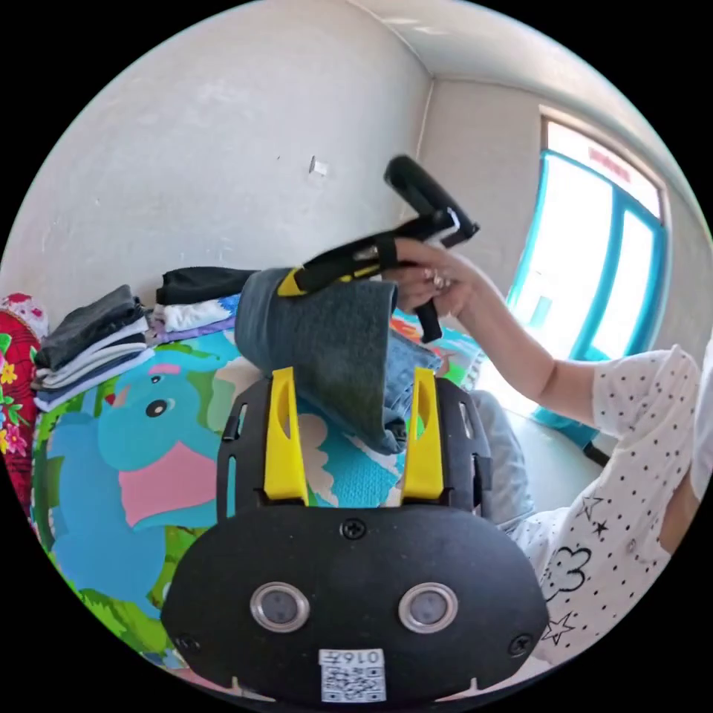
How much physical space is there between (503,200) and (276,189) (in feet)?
6.463

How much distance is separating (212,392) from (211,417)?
84mm

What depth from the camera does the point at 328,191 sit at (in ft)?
3.799

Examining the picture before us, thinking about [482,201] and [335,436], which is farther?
[482,201]

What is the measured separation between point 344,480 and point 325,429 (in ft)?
0.348

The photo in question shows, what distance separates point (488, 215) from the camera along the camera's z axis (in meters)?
1.477

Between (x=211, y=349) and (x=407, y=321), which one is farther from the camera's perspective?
(x=407, y=321)

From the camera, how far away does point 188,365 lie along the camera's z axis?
47.7 centimetres

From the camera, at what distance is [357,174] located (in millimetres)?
1236

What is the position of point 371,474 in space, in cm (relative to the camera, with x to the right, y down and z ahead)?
(2.3, 19.2, 33.0)

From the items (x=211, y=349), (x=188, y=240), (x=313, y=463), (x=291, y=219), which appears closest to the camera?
(x=313, y=463)

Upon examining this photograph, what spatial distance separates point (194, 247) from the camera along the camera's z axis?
74.1cm

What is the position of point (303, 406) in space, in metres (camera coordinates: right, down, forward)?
(-0.115, 0.092, 0.422)

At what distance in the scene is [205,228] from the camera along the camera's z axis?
0.733m

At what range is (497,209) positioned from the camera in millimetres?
1399

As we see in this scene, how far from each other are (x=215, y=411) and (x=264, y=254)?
1054 mm

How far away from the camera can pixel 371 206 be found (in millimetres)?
1549

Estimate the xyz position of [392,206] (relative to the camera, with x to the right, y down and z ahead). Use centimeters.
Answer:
(34.7, -157.8, 175.1)

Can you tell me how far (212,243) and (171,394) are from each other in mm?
855

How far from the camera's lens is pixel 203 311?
57.9 centimetres

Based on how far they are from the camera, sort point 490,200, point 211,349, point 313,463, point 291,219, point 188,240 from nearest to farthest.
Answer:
point 313,463
point 211,349
point 188,240
point 291,219
point 490,200

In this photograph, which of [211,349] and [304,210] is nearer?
[211,349]

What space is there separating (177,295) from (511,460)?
1.209 meters
